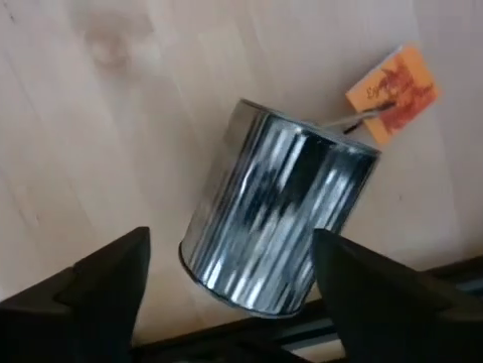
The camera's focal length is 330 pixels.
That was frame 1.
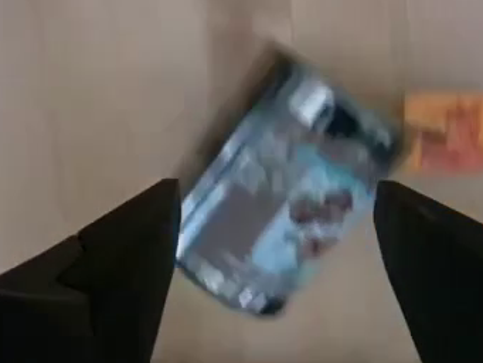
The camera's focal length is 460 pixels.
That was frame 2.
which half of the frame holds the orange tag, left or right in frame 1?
right
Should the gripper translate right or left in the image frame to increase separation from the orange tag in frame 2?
left
